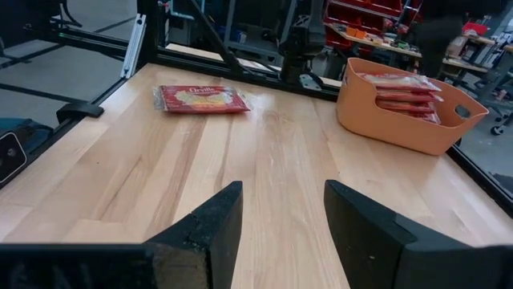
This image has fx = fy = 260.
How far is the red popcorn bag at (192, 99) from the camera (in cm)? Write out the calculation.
Physical size ≈ 16.9 cm
Edges: (154, 99), (242, 99)
Apparent size = 242 − 154 = 88 px
Depth = focal length × physical size ÷ apparent size = 260 × 16.9 ÷ 88 = 49.9 cm
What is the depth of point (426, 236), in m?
0.060
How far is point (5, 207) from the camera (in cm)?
25.4
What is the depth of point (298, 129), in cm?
51.4
